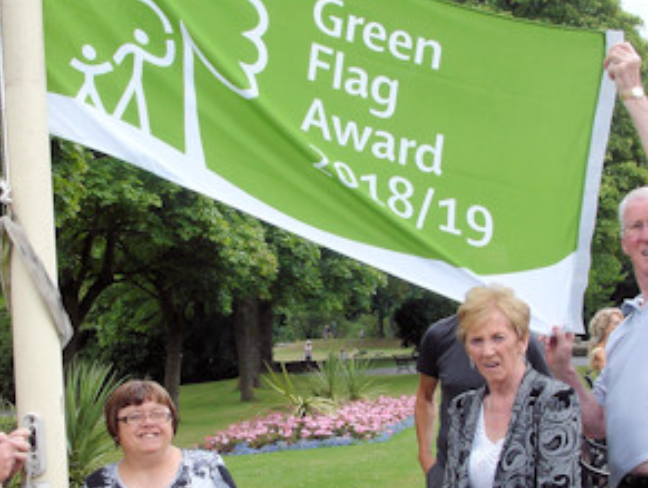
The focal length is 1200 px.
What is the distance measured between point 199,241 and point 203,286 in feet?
6.76

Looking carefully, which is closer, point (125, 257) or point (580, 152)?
point (580, 152)

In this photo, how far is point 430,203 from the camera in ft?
14.8

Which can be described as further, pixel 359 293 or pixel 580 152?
pixel 359 293

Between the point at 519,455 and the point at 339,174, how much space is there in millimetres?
1169

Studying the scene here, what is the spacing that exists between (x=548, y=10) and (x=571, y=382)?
37.4 meters

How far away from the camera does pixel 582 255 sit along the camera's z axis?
480 cm

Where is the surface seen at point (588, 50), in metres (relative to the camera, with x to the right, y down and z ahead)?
(1.07, -0.78, 4.95)

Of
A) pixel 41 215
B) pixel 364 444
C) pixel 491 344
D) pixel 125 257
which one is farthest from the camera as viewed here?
pixel 125 257

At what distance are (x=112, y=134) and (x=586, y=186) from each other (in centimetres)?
200

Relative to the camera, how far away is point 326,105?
434 centimetres

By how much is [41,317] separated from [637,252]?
2.27m

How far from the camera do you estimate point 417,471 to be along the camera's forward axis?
53.3ft

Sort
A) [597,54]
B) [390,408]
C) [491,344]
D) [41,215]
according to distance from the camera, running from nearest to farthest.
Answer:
1. [41,215]
2. [491,344]
3. [597,54]
4. [390,408]

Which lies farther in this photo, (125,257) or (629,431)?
(125,257)

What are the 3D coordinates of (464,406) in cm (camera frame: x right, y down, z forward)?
(52, 60, 442)

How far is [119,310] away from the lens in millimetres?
44955

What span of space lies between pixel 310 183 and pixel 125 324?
140 feet

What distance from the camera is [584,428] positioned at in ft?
16.4

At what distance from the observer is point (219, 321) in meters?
53.6

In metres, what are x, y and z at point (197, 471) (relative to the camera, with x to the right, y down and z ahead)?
(-0.46, 0.82, 4.31)

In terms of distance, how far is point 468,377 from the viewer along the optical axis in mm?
5404

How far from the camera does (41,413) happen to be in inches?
136
